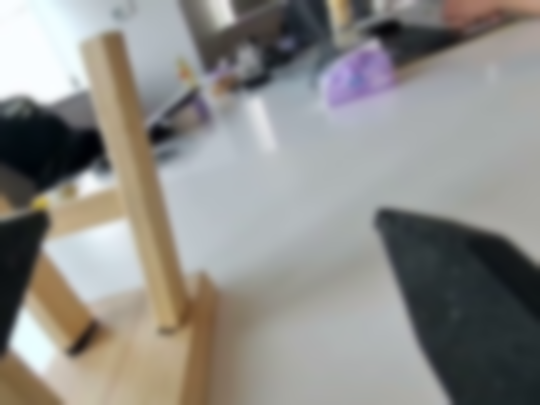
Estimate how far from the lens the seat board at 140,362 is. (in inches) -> 9
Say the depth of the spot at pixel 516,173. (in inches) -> 13
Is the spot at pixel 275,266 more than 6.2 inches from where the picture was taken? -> Yes.
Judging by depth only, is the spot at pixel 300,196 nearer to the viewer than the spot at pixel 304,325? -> No.
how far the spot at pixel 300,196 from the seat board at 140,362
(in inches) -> 10
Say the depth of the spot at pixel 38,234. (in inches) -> 3
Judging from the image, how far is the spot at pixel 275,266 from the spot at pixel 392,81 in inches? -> 19
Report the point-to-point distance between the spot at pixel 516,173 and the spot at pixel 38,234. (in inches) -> 14
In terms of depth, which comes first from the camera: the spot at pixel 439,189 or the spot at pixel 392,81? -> spot at pixel 439,189
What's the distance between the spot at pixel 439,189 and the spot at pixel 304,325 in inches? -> 7
